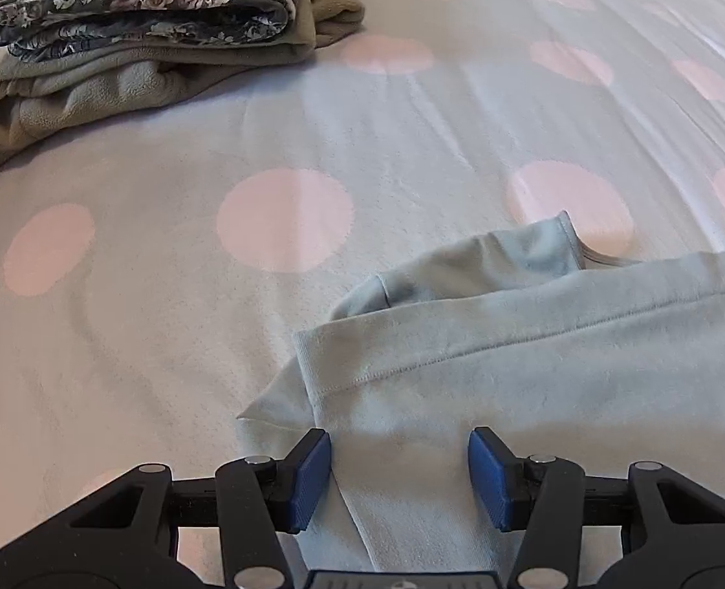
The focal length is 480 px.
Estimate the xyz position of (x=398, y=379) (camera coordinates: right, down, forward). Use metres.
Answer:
(0.012, 0.029, 0.162)

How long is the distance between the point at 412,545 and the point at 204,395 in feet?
0.33

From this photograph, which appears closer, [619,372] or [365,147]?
[619,372]

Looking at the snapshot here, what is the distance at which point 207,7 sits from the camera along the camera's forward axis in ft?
0.80

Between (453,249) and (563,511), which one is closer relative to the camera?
(563,511)

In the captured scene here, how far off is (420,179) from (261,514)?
0.20 m

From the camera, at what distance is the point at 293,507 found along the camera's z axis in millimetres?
93

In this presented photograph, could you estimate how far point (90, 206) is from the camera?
0.25m

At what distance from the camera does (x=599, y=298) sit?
18.5 centimetres

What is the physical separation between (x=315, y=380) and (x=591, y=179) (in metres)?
0.19

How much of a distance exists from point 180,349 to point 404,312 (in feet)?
0.31

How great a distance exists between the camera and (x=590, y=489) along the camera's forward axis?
0.281 feet

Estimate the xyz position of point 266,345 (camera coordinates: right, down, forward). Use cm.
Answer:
(-3.9, 2.0, 19.2)

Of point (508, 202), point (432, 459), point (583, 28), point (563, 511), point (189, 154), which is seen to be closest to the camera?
point (563, 511)

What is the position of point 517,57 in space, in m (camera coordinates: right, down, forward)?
(0.114, -0.183, 0.321)

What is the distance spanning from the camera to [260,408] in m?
0.17

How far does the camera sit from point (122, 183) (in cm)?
25.7

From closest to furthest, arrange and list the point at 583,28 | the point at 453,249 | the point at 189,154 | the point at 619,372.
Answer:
the point at 619,372, the point at 453,249, the point at 189,154, the point at 583,28

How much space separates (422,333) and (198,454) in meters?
0.10

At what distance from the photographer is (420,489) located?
14.3 centimetres

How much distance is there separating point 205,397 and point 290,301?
54 mm

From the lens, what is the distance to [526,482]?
9.5cm

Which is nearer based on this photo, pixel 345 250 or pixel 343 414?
pixel 343 414
